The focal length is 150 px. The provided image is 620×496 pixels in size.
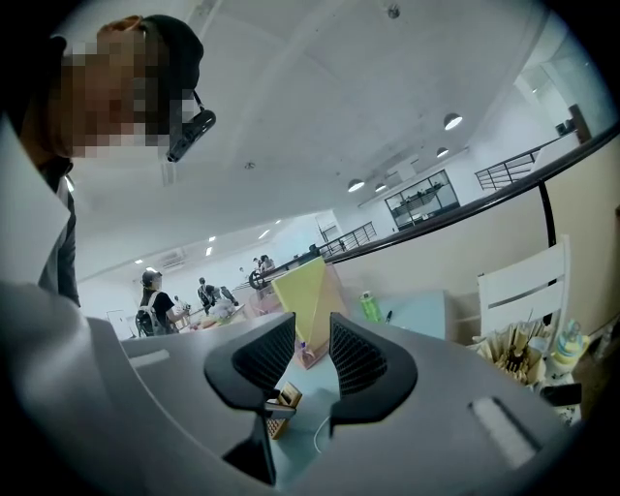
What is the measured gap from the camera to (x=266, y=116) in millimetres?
2049

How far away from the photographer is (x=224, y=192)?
2.861 meters

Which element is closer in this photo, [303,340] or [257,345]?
[257,345]

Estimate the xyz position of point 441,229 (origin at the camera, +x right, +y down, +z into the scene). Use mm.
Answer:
(499, -53, 452)

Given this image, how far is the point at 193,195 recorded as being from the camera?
2458mm

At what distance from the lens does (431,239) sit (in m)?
0.486

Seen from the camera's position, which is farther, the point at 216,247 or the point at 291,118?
the point at 216,247

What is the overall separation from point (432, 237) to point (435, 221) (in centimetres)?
7.0

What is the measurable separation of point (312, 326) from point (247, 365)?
511 millimetres

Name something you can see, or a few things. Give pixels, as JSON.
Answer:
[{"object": "white chair", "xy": [522, 292]}]

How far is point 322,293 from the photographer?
569 millimetres

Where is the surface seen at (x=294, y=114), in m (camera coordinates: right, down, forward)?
(-0.310, -2.426, 2.234)

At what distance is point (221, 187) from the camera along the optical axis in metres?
2.780

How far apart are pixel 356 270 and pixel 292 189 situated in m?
3.738

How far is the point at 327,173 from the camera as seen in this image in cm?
452.9

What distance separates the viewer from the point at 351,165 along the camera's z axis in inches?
180.06

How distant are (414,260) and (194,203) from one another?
3619 millimetres

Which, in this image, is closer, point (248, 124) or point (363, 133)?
point (248, 124)
